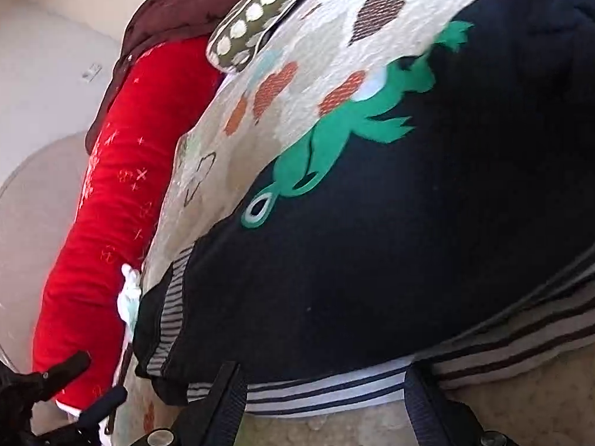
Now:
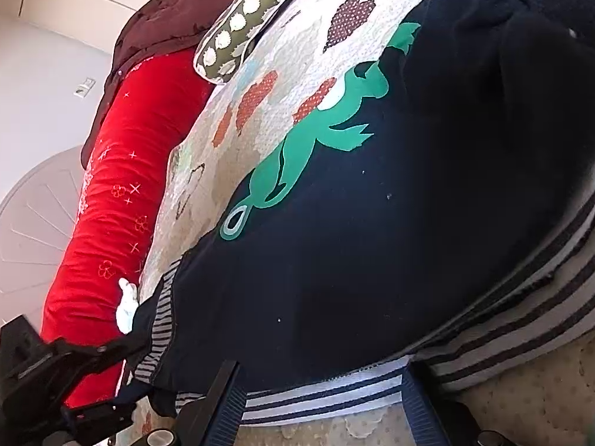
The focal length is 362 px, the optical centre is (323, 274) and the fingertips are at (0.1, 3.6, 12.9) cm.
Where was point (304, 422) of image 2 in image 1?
[335, 413]
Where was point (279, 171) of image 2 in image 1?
[307, 160]
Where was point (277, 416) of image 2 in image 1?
[304, 407]
